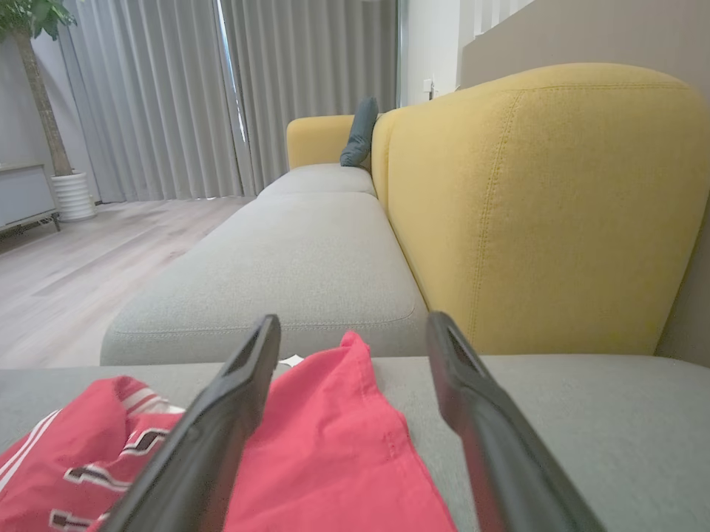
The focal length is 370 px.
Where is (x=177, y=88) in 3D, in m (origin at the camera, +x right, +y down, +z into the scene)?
(-1.627, -1.631, 3.411)

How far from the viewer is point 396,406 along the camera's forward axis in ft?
1.055

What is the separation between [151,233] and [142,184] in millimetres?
1519

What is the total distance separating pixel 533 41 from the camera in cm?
95.4

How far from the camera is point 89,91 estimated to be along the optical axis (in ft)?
11.073

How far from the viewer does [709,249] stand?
1.507 ft

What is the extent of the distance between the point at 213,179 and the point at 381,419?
3.831 meters

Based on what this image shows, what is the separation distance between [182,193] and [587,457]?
13.319 feet

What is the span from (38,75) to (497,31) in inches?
132.23

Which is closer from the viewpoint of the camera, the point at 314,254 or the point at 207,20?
the point at 314,254

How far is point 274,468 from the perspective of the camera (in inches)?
9.67

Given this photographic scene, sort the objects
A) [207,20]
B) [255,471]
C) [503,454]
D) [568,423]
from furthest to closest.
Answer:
1. [207,20]
2. [568,423]
3. [255,471]
4. [503,454]

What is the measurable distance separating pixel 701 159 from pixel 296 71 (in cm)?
352.4

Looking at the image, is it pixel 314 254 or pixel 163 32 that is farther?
pixel 163 32

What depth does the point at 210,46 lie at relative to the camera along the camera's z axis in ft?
10.864

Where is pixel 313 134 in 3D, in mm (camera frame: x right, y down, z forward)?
(-295, -937, 2685)

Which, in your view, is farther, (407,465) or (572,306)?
(572,306)

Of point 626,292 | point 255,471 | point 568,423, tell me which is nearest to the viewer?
point 255,471

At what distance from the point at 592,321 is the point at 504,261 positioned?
15.3cm

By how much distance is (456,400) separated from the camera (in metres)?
0.081

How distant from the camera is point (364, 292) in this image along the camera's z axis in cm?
62.2

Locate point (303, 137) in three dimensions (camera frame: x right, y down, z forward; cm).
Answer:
(-37.4, -92.6, 271.1)

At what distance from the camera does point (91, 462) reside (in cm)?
21.3
